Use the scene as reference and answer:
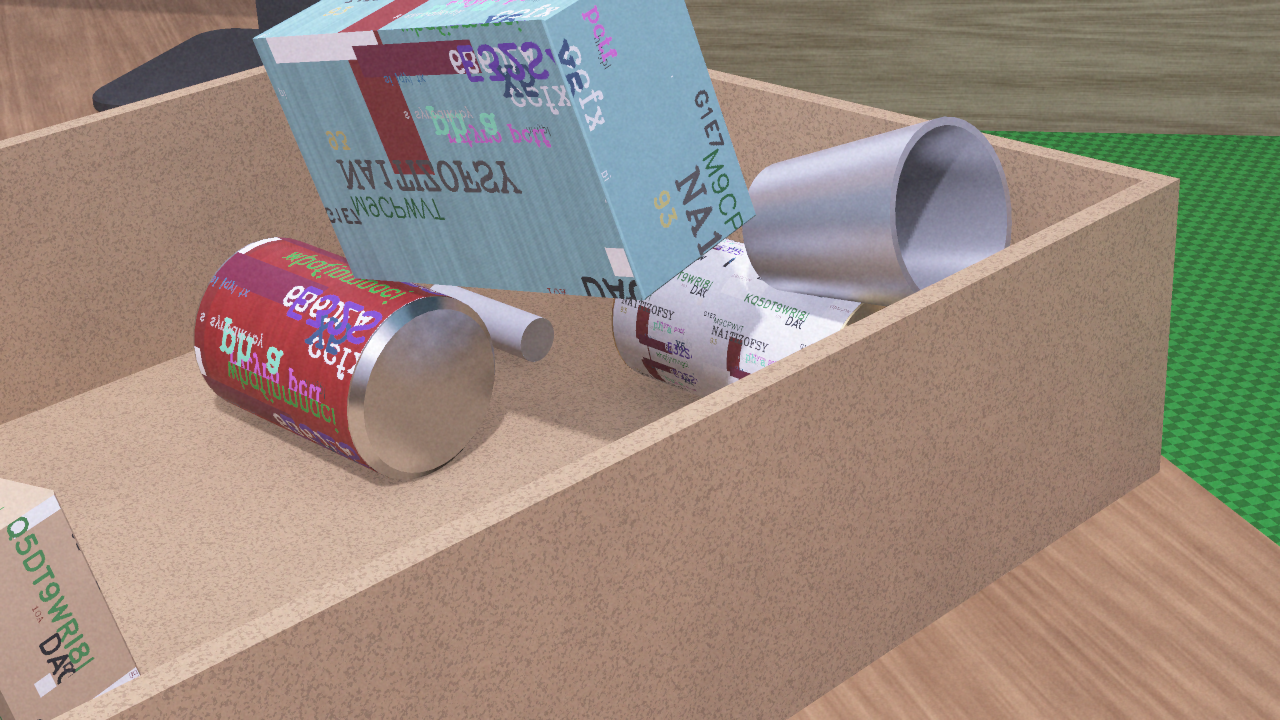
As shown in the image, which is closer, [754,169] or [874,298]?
[874,298]

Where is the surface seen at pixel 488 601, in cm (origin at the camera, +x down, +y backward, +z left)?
(6.4, -54.5, 4.0)

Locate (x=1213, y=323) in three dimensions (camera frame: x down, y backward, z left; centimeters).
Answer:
(-4.3, -242.8, -67.3)

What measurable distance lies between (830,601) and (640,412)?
0.217 metres

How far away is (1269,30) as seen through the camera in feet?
9.724

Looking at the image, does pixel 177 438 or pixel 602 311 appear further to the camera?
pixel 602 311

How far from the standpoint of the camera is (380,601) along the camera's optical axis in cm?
51.6

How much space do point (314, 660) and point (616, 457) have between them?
0.108 meters

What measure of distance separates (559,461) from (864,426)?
20.5cm

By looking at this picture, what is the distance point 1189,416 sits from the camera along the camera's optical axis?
2211 mm

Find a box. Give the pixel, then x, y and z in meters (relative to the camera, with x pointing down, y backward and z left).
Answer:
[511,140], at (-0.074, -0.699, 0.043)

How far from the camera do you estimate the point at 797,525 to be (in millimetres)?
637

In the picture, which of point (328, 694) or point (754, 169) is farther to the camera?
point (754, 169)

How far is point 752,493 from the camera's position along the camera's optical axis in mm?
616

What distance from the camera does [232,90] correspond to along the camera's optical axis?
3.010 ft

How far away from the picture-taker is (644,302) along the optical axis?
33.40 inches

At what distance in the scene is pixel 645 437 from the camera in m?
0.580

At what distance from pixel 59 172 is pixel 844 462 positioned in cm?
39.3
